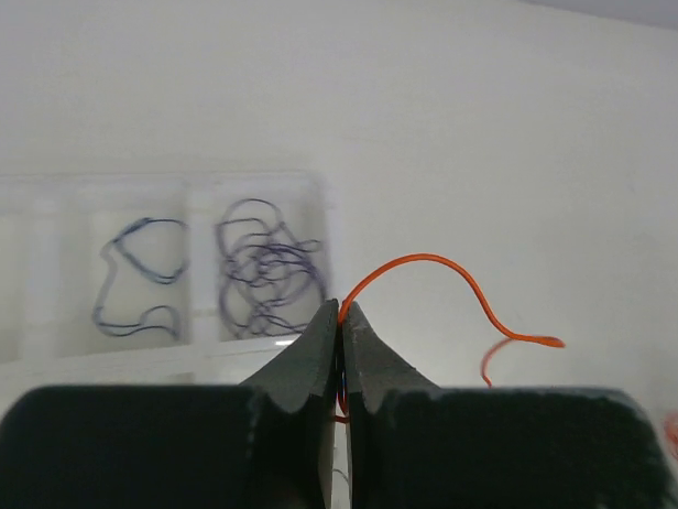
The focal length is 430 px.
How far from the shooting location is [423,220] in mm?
501

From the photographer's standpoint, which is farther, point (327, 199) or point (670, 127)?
point (670, 127)

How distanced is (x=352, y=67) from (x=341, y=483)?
521 mm

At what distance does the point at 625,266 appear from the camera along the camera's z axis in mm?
546

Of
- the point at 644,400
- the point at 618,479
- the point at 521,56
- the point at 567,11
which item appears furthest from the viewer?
the point at 567,11

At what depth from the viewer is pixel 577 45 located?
2.075ft

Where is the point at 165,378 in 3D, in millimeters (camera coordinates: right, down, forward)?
(-135, 97, 336)

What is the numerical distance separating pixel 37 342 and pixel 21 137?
234 millimetres

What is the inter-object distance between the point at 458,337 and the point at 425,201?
161 mm

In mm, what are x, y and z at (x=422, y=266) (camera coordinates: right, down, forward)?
(94, 13, 486)

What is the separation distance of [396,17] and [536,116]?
0.231 metres

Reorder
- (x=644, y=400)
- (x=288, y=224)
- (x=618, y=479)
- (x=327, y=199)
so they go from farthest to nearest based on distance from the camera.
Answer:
(x=644, y=400) → (x=288, y=224) → (x=327, y=199) → (x=618, y=479)

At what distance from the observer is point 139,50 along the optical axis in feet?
1.592

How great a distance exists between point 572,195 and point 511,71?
19.2 centimetres

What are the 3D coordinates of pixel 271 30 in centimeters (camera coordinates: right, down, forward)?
(-8.2, -27.3, 52.7)

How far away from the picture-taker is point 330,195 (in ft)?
1.349

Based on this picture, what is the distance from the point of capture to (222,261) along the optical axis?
439 mm

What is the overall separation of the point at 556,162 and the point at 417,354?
0.324 metres

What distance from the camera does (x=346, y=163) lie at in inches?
19.70

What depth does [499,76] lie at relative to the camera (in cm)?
58.4

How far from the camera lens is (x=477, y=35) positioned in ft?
1.953

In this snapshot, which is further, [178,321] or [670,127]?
[670,127]

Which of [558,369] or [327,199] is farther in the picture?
[558,369]
